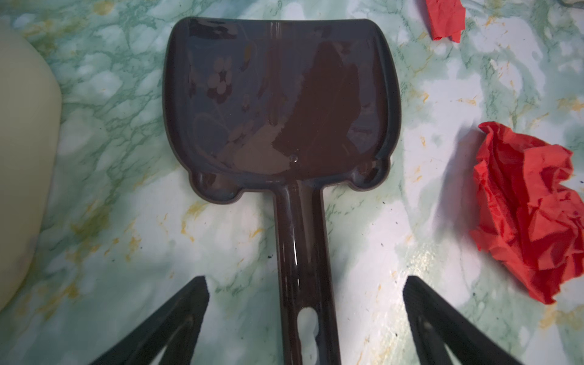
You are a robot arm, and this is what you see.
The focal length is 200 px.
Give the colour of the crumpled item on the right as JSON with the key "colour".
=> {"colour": "red"}
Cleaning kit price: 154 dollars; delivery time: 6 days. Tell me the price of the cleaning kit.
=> The cleaning kit costs 154 dollars.
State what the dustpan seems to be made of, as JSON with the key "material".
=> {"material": "plastic"}
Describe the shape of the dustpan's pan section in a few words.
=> broad, flat, with rounded corners
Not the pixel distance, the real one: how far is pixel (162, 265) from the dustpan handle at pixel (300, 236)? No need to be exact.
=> Approx. 8 cm
